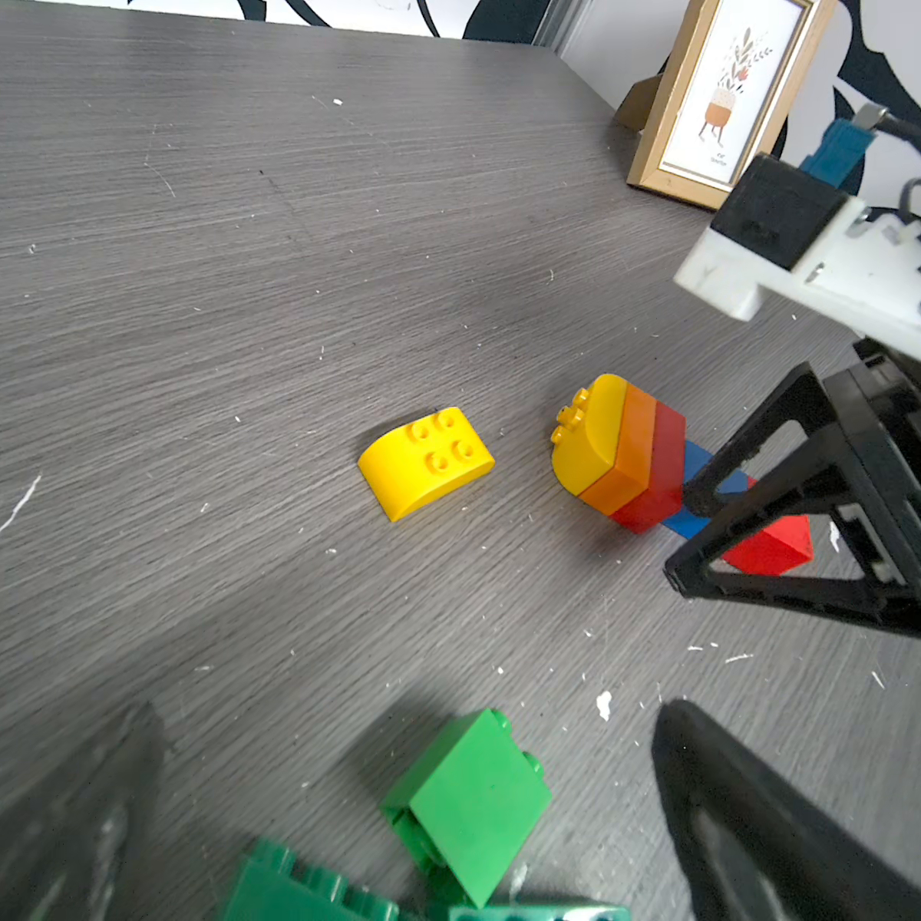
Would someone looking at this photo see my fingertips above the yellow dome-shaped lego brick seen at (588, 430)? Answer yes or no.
No.
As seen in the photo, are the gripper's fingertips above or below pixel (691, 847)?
The gripper's fingertips appear above pixel (691, 847) in the photo.
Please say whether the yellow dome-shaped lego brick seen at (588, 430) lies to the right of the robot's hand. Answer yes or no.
Yes.
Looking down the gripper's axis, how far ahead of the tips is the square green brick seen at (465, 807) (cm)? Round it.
About 3 cm.
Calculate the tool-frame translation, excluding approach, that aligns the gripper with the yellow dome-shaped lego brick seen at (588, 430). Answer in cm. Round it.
Move the gripper 9 cm to the right and 2 cm down.
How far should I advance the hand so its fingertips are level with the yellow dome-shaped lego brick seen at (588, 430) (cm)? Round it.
17 cm ahead.
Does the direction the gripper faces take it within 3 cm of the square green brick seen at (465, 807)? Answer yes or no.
No.
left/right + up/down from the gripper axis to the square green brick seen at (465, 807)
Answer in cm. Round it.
The in-plane displacement from the gripper axis to the square green brick seen at (465, 807) amounts to 2 cm to the right and 7 cm down.
